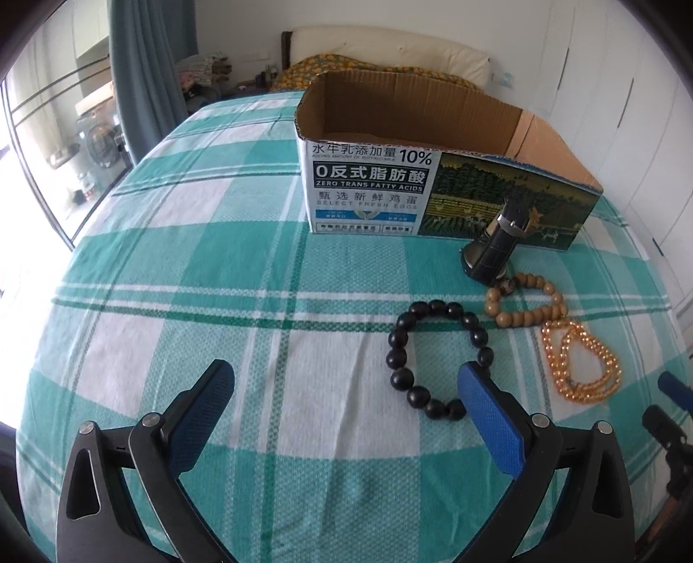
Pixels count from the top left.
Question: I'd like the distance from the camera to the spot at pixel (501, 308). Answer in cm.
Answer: 17.5

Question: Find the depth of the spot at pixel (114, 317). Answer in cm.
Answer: 15.7

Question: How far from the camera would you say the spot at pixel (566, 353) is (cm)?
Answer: 14.9

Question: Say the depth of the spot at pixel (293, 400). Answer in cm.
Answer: 13.7

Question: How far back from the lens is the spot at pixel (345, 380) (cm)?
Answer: 14.5

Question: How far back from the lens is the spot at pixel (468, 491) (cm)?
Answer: 10.4

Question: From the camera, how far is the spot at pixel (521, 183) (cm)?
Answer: 15.9

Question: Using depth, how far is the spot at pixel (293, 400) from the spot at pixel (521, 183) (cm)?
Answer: 21.6

